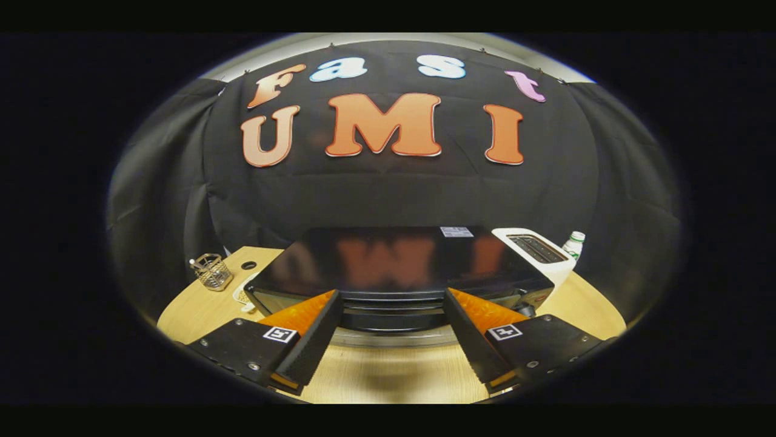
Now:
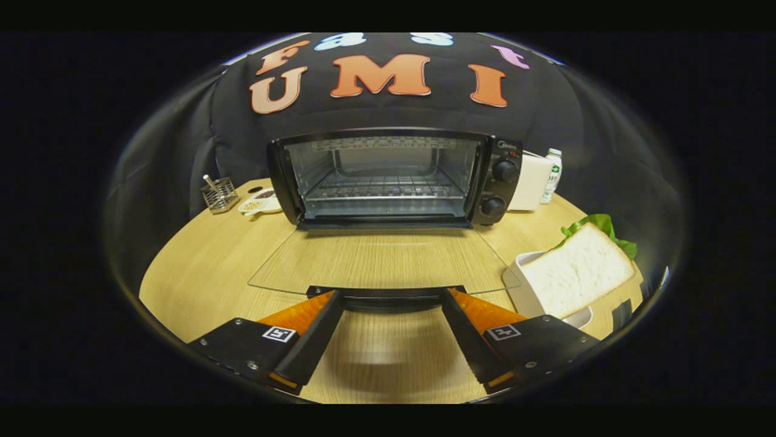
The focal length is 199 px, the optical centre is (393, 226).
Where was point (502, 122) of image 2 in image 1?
[517, 185]
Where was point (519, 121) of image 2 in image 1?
[534, 180]
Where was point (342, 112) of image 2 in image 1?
[339, 177]
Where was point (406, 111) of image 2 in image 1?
[412, 178]
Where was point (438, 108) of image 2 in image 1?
[447, 173]
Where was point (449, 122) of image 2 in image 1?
[459, 189]
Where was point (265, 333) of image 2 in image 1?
on the gripper
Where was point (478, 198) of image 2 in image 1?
hidden
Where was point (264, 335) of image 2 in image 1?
on the gripper
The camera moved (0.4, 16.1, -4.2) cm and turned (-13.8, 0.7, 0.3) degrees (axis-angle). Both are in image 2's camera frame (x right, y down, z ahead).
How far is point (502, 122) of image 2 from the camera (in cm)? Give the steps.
Same point in image 1: (517, 185)
Lens distortion: too large to triangulate
Depth by eye ~ 61.4 cm
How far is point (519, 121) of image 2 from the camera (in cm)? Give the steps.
Same point in image 1: (534, 180)
Lens distortion: too large to triangulate
Depth by eye ~ 59.3 cm
